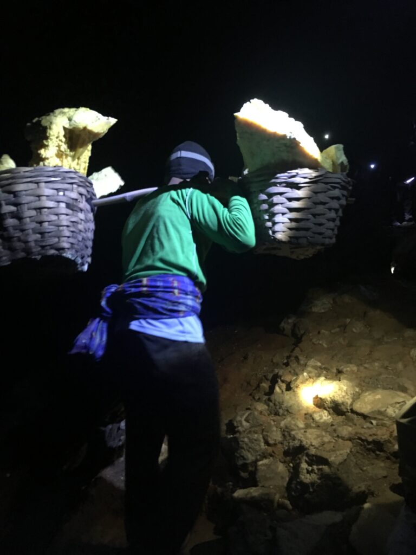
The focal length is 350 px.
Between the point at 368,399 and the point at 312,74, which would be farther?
the point at 312,74

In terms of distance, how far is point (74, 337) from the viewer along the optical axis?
13.7 ft

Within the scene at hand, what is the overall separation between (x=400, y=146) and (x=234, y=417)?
554cm

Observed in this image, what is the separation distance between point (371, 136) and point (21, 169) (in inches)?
214

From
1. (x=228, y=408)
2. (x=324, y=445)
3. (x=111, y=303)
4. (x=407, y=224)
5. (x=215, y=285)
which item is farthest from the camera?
(x=407, y=224)

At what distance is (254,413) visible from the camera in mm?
2596

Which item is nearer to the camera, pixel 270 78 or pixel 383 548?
pixel 383 548

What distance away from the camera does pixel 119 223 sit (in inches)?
160

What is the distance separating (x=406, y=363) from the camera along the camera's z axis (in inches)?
109

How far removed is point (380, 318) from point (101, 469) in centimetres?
293

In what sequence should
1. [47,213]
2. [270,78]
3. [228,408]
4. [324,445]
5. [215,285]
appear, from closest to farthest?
[47,213] < [324,445] < [228,408] < [270,78] < [215,285]

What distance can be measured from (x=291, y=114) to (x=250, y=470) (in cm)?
398

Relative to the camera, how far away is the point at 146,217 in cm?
150

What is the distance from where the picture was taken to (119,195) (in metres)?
1.61

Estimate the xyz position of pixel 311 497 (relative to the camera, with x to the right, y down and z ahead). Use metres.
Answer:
(0.54, 1.15, 1.81)

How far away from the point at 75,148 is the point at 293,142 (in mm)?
993

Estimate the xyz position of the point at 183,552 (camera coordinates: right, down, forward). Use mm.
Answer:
(-108, 1232, 1547)

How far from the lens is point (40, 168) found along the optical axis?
1.32m

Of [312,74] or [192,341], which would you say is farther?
[312,74]

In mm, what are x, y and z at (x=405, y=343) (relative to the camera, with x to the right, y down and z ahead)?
(1754, 583, 3059)

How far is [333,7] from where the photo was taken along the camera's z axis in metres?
3.15

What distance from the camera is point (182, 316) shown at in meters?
1.40

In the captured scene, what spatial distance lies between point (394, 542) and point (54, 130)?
2157 millimetres
